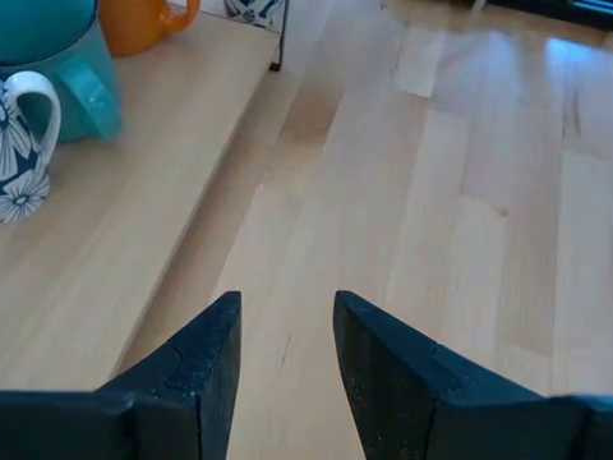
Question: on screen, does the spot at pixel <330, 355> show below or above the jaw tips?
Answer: Below

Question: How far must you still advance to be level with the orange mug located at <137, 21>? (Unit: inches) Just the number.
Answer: 12.7

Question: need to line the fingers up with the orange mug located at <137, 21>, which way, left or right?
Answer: left

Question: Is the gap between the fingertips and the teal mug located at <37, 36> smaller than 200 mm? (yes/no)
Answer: No

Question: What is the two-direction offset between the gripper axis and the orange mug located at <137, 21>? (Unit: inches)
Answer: left: 4.4; up: 4.3

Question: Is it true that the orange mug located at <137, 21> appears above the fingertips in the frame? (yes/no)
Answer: Yes

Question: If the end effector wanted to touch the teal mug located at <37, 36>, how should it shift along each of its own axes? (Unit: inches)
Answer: left: 7.5; up: 3.7; forward: 11.4

